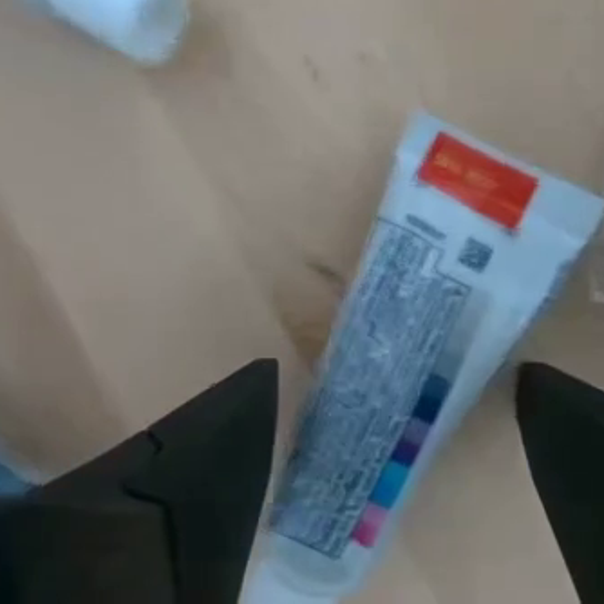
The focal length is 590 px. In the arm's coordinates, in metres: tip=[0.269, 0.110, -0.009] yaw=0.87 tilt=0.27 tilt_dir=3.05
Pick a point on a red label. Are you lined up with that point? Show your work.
Red label: at (478, 179)
Spot straight below the gripper: (411, 379)
Offset right in the picture ≈ 0.011 m
Offset up in the picture ≈ 0.035 m
Picture right, in the arm's axes = (cos(yaw), sin(yaw)) = (cos(0.87), sin(0.87)) = (0.645, 0.764)
Picture up, in the arm's axes = (-sin(yaw), cos(yaw)) = (-0.764, 0.645)
Move = offset right × picture right + offset up × picture up = 0.011 × (0.645, 0.764) + 0.035 × (-0.764, 0.645) = (-0.020, 0.031) m
New position = tip + move = (0.269, 0.110) + (-0.020, 0.031) = (0.249, 0.141) m
Length of the move = √((-0.020)² + 0.031²) = 0.037 m
Lined up (within 0.02 m)? 0.037 ≥ 0.02, so no
